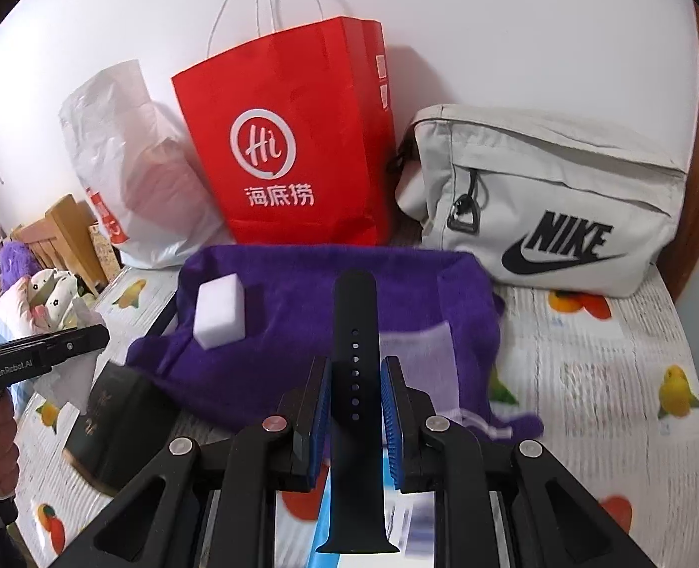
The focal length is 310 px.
Which of these is closer to the viewer: point column 215, row 229 or point column 297, row 286?
Answer:
That would be point column 297, row 286.
Which of these is closer to the viewer: point column 174, row 52 or point column 542, row 404?
Answer:
That would be point column 542, row 404.
Which of these is closer to the viewer: point column 101, row 201 or point column 601, row 411?
Answer:
That would be point column 601, row 411.
Does point column 133, row 395 sit beyond the 0.15 m mark from the camera? (Y/N)
Answer:
Y
Give me the direct distance from point column 101, row 201 to point column 133, row 395.
Answer:
The distance is about 0.290 m.
how far away is point column 601, row 411 from point column 542, row 404
Answer:
Roughly 0.062 m in a straight line.
